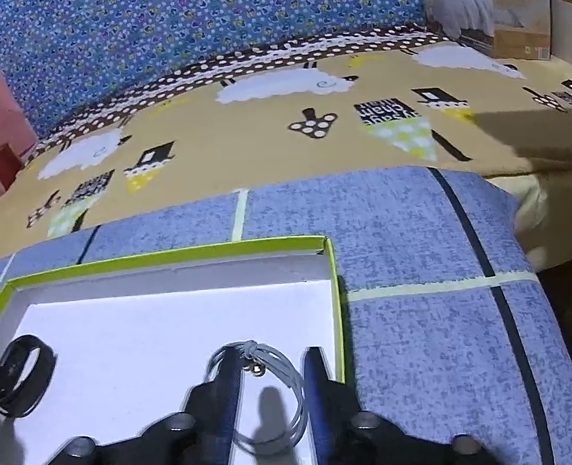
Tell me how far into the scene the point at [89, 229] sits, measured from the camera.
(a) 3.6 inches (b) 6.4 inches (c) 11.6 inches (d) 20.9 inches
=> (c) 11.6 inches
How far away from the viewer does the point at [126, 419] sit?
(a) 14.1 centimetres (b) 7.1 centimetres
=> (a) 14.1 centimetres
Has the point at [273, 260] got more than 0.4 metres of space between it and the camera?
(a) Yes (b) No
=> (b) No
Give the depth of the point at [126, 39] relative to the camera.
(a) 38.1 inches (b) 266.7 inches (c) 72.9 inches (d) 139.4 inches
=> (a) 38.1 inches
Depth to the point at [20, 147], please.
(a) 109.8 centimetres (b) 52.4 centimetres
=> (a) 109.8 centimetres
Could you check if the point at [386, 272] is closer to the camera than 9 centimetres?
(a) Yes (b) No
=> (b) No
